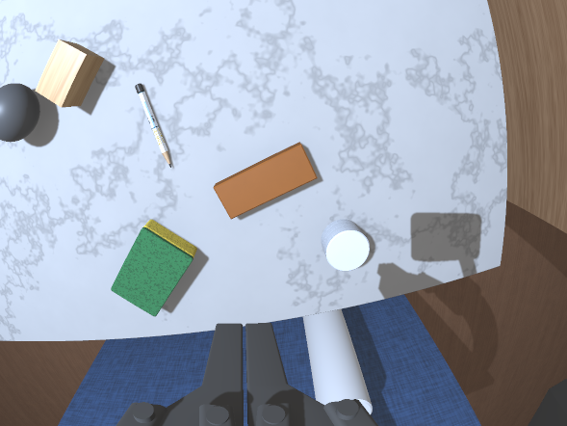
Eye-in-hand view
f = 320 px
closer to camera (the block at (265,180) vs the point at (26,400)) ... The block at (265,180).
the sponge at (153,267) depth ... 32.8 centimeters.
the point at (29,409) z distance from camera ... 159.9 centimeters.
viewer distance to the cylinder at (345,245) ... 32.8 centimeters.
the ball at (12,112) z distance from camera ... 23.3 centimeters.
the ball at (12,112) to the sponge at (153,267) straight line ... 22.8 centimeters.
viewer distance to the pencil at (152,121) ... 30.0 centimeters.
